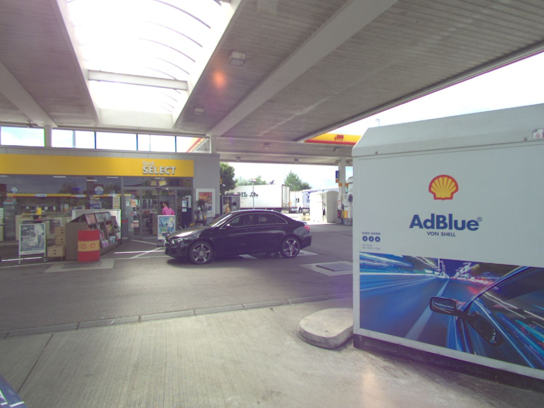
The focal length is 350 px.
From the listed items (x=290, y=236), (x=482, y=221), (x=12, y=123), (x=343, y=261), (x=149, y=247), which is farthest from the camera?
(x=12, y=123)

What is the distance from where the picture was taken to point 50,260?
1020 cm

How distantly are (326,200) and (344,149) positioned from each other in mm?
5327

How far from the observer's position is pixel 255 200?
45235 mm

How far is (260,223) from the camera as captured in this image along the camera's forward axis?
10.0m

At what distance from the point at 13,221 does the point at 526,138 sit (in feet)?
56.8

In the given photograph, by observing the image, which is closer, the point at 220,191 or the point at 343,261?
the point at 343,261

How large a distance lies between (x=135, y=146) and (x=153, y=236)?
13.7 ft

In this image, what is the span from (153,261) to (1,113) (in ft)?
28.5

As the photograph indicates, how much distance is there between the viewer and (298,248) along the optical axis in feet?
34.7

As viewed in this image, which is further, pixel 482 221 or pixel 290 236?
pixel 290 236

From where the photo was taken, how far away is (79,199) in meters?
22.1

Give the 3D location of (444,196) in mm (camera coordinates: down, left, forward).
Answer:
(-64, -1571, 3191)

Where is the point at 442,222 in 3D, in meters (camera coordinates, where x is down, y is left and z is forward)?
(0.17, -1.55, 3.19)

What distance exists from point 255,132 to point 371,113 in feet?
45.0

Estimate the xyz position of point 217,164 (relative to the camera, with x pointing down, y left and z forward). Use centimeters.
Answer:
(-195, 273, 1731)

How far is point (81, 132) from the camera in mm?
15314

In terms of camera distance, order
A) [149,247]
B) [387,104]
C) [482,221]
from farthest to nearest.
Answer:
[149,247] → [387,104] → [482,221]

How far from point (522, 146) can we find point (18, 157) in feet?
55.1

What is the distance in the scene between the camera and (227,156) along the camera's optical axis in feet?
81.0

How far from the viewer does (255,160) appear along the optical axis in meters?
28.0

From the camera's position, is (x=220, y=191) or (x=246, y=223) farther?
(x=220, y=191)

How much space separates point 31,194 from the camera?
22.1 meters
